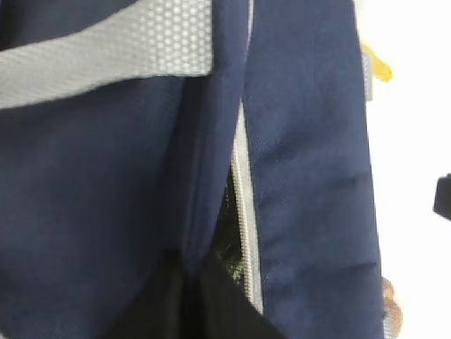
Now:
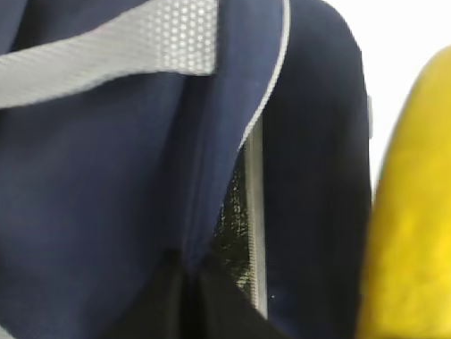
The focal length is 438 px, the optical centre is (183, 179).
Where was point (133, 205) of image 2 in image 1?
[103, 200]
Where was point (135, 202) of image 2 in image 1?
[105, 197]
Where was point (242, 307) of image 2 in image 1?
on the gripper
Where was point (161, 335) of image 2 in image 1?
on the gripper
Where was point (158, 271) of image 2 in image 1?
on the gripper
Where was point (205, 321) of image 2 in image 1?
on the gripper
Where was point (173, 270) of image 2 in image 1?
on the gripper
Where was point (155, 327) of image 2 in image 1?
on the gripper
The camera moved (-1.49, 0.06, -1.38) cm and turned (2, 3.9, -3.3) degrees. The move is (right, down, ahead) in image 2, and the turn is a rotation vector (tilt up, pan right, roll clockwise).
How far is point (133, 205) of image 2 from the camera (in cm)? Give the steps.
Same point in image 1: (103, 200)
Lens distortion: small
Without the rotation = (103, 200) rotated by (-2, -3.9, 3.3) degrees = (70, 210)
Disparity in x = 70 - 133 = -63 px
Pixels from centre = 70 - 183 = -113 px
Depth = (focal length × move right - pixels from centre × move ahead) / disparity = (438 × (-1.49) - (-113) × (-1.38)) / (-63) = (-652.62 - 155.94) / (-63) = -808.56 / (-63) = 12.8 cm
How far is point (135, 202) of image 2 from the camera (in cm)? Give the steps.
Same point in image 1: (105, 197)
Lens distortion: small
Without the rotation = (105, 197) rotated by (-2, -3.9, 3.3) degrees = (72, 207)
Disparity in x = 72 - 135 = -63 px
Pixels from centre = 72 - 183 = -111 px
Depth = (focal length × move right - pixels from centre × move ahead) / disparity = (438 × (-1.49) - (-111) × (-1.38)) / (-63) = (-652.62 - 153.18) / (-63) = -805.8 / (-63) = 12.8 cm
